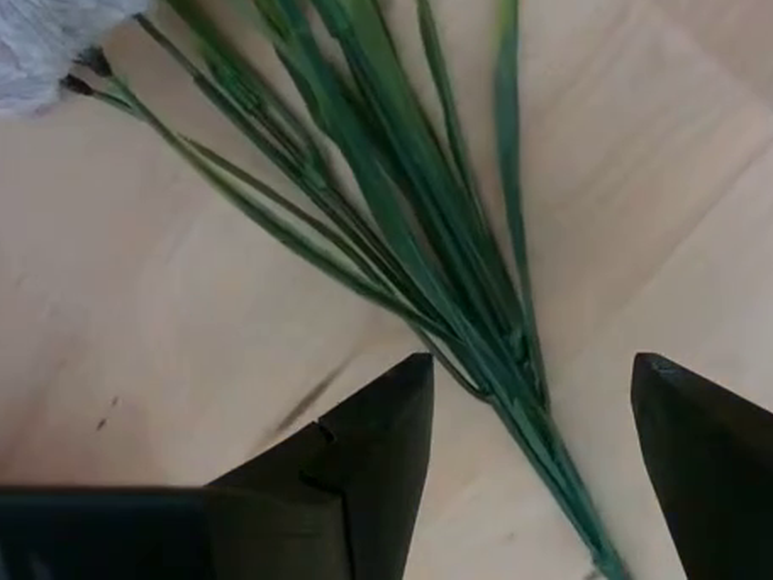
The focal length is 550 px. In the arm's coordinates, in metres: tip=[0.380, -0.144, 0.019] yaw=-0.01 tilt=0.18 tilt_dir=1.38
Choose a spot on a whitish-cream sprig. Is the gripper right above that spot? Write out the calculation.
Whitish-cream sprig: pixel (38, 31)
Going straight down, the gripper lands at: (504, 340)
Error right in the picture: about -0.103 m
Error up in the picture: about 0.071 m
Picture right, in the arm's axes = (cos(yaw), sin(yaw)) = (cos(-0.01), sin(-0.01)) = (1.000, -0.010)
Picture up, in the arm's axes = (-sin(yaw), cos(yaw)) = (0.010, 1.000)
Move = error right * picture right + error up * picture up = -0.103 * (1.000, -0.010) + 0.071 * (0.010, 1.000) = (-0.102, 0.072) m
New position = tip + move = (0.380, -0.144) + (-0.102, 0.072) = (0.278, -0.072) m
Distance to move = sqrt((-0.102)^2 + 0.072^2) = 0.125 m
Lined up (within 0.02 m)? 0.125 >= 0.02, so no
